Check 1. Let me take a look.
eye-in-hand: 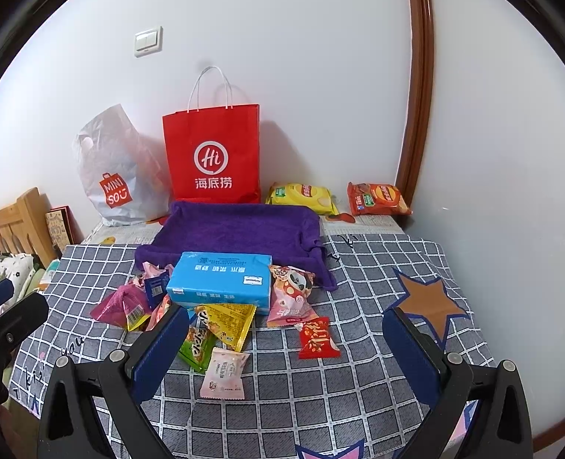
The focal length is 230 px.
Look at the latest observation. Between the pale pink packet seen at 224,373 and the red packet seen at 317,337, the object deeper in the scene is the red packet.
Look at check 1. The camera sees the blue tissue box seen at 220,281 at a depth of 31.2cm.
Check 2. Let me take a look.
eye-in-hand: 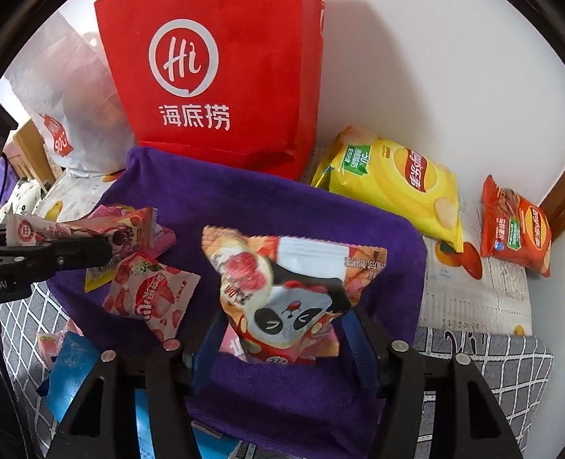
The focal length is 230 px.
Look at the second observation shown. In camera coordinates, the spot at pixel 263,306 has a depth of 8.4cm.
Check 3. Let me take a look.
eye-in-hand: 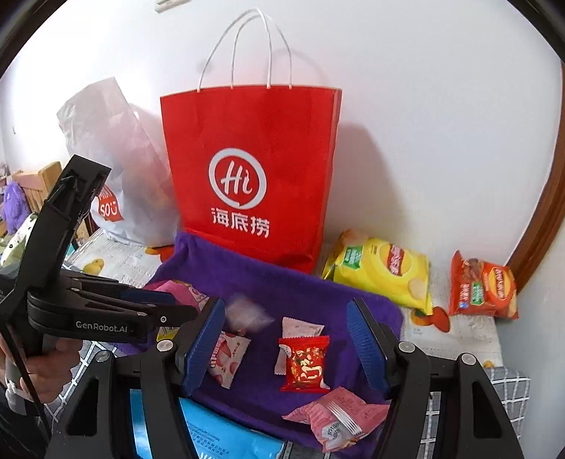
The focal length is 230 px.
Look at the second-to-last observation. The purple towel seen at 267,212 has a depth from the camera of 22.5cm.
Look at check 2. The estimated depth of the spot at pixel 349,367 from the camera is 14.3cm.
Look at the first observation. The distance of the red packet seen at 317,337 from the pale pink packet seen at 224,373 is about 13.0cm.
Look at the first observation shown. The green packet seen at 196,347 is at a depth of 25.1cm.
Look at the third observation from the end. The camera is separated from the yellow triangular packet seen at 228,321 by 28.2cm.
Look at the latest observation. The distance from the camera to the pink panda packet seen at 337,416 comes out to 13.7cm.
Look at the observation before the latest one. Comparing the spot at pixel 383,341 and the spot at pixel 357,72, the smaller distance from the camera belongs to the spot at pixel 383,341.
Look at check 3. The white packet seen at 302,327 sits 26.8cm from the camera.
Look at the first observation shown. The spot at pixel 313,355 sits 26.6cm from the camera.
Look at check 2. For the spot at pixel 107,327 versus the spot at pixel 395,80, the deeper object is the spot at pixel 395,80.
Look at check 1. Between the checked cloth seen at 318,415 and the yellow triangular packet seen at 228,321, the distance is 17.1cm.
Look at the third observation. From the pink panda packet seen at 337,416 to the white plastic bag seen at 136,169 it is 41.3cm.
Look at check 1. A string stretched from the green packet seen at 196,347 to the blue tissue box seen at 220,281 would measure 10.2cm.
